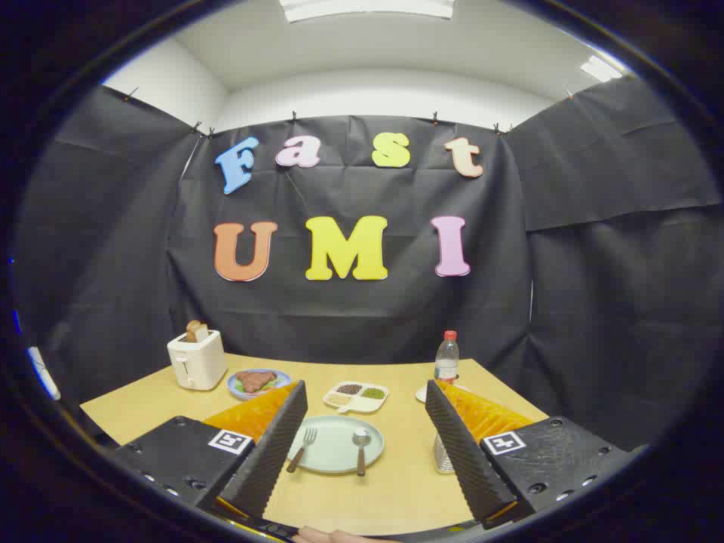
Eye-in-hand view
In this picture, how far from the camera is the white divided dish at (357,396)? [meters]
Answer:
Approximately 0.586 m.
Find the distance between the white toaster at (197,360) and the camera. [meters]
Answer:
Approximately 0.509 m.
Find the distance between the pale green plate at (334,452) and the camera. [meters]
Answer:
Approximately 0.336 m.
